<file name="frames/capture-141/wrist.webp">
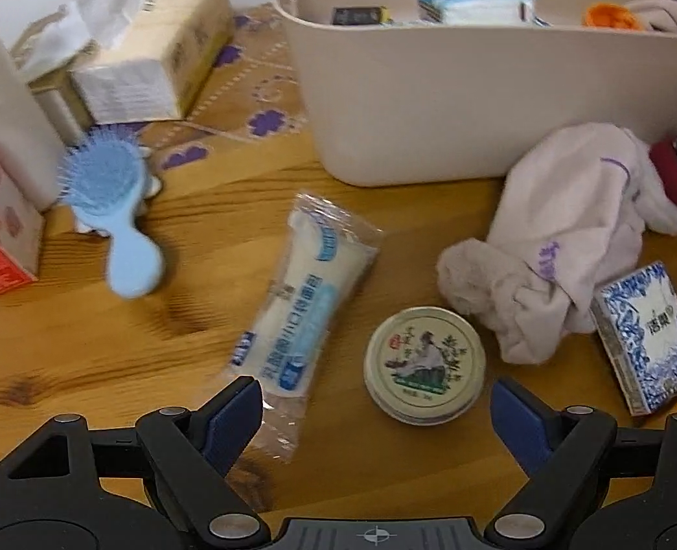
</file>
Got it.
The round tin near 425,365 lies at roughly 20.5 cm from the camera.
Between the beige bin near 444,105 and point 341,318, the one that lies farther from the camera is point 341,318.
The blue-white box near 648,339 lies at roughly 18.7 cm from the camera.
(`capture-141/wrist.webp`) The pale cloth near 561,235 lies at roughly 17.6 cm from the camera.
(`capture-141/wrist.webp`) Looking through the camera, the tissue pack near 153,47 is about 28.2 cm away.
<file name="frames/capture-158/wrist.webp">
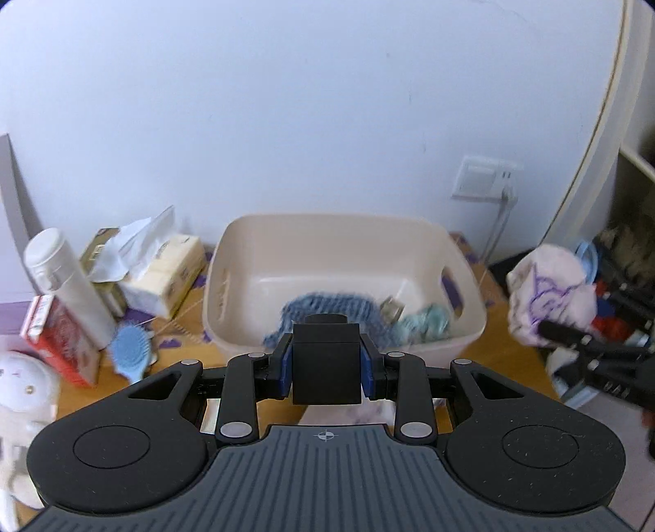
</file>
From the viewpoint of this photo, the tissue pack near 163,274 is 36.9 cm away.
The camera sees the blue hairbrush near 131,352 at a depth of 32.3 cm.
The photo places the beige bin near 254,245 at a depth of 41.5 cm.
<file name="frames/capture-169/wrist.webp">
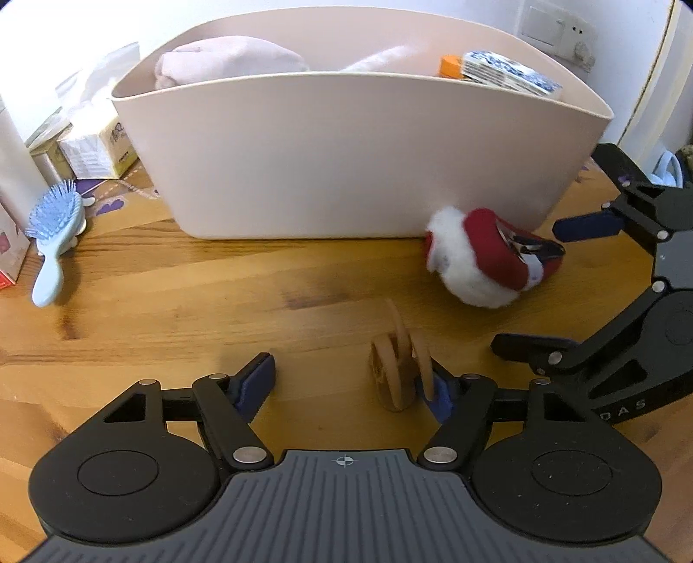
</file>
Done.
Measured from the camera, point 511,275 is 15.0 cm away.
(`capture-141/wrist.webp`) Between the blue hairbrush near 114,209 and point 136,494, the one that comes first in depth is point 136,494.
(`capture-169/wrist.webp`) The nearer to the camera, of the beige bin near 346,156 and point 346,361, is the beige bin near 346,156.
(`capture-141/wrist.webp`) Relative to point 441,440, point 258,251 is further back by 6.2 cm.
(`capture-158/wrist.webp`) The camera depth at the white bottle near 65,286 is 25.6 cm.
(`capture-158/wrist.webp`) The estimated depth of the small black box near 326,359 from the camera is 12.6 cm.
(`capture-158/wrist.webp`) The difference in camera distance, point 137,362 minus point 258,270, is -12.6 cm.
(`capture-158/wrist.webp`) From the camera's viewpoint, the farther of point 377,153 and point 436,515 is point 377,153.
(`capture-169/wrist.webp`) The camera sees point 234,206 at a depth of 17.0 cm.
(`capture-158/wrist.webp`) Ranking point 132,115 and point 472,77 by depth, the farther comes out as point 472,77.
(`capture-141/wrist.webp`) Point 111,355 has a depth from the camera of 24.6 cm.
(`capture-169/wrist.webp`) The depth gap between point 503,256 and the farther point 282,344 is 2.9 cm.
